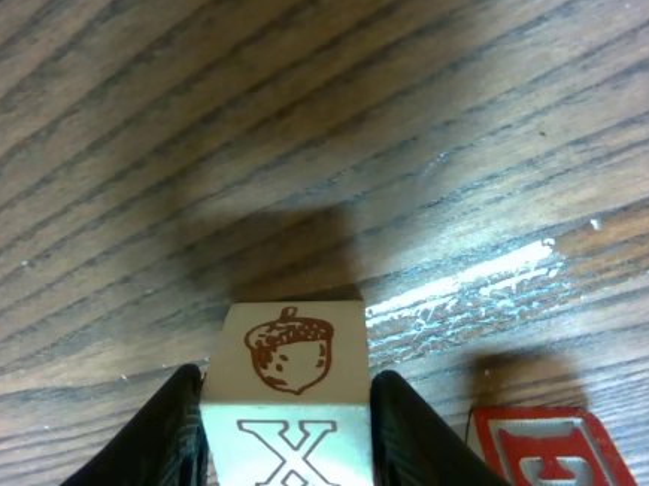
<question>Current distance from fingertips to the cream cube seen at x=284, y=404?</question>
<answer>0.4 inches</answer>
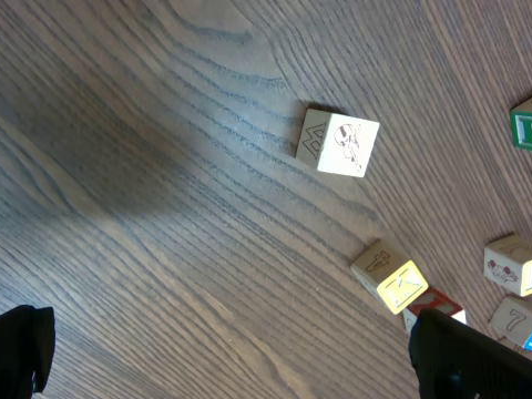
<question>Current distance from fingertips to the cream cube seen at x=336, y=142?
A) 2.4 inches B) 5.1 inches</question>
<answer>B) 5.1 inches</answer>
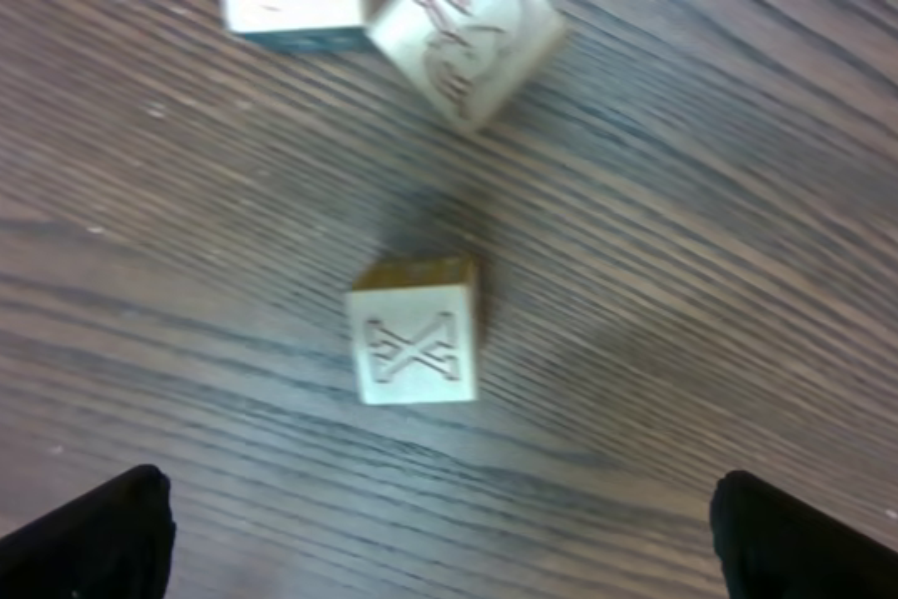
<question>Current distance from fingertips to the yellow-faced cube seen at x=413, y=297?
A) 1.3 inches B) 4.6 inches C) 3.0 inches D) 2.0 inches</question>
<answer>D) 2.0 inches</answer>
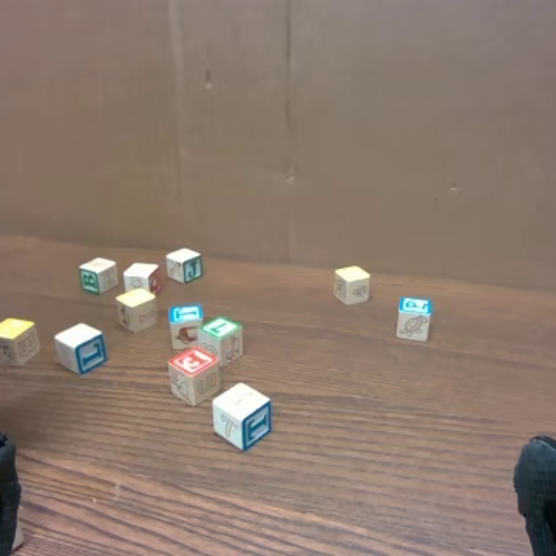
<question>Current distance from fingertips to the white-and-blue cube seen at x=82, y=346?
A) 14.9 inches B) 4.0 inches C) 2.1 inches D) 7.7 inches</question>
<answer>A) 14.9 inches</answer>
